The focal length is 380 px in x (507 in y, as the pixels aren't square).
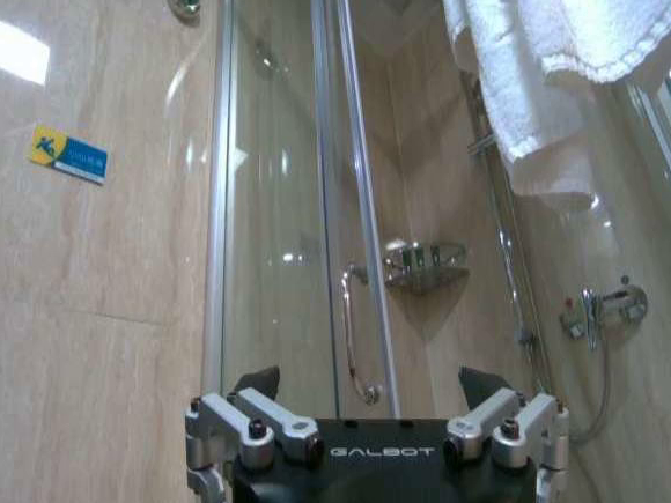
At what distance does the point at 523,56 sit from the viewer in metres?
0.470

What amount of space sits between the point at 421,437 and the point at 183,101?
104.8 centimetres

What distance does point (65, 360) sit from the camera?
0.682m

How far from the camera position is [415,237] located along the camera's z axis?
1.630m

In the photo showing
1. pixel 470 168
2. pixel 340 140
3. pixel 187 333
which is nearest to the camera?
pixel 340 140

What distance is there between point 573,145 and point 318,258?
39.1 cm

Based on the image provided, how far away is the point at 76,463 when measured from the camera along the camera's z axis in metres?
0.650

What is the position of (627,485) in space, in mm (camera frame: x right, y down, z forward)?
(755, 453, 935)

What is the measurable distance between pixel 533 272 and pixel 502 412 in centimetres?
122.7

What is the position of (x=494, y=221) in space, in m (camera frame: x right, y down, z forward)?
(0.583, -0.084, 1.353)

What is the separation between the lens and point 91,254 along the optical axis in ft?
2.496

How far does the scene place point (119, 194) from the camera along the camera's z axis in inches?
32.78

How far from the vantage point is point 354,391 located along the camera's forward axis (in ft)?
1.743

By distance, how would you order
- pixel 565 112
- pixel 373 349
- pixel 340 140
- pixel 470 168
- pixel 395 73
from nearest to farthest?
1. pixel 565 112
2. pixel 373 349
3. pixel 340 140
4. pixel 470 168
5. pixel 395 73

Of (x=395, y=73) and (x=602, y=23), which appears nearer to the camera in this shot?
(x=602, y=23)

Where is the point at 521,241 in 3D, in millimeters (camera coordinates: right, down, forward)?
(637, -28, 1262)

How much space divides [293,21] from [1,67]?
0.582 meters

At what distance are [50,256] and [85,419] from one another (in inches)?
9.24

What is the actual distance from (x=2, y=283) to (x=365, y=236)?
615 millimetres

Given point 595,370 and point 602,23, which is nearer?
point 602,23

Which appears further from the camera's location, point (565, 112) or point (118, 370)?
point (118, 370)

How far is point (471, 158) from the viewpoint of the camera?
1475 mm

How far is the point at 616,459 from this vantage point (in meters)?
0.962
